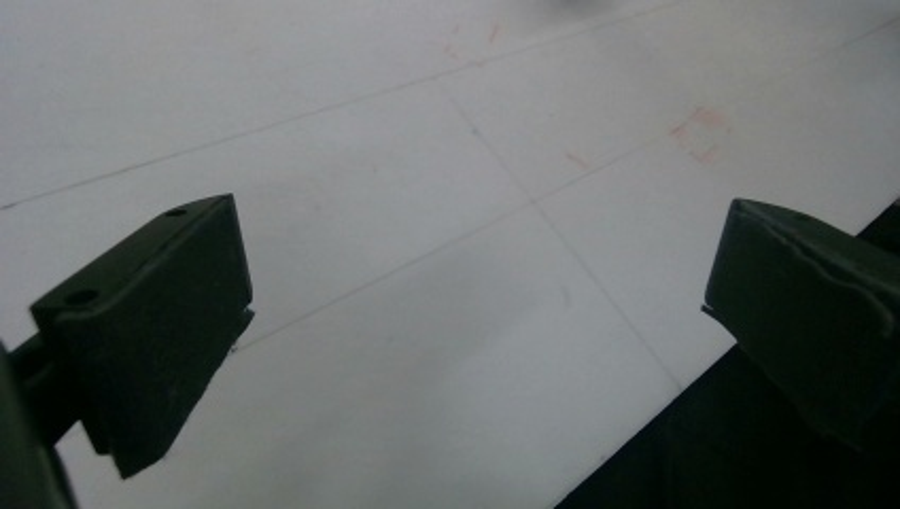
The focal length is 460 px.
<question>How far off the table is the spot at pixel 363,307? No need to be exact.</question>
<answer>about 0 cm</answer>
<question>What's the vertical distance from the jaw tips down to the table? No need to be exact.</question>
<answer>about 9 cm</answer>
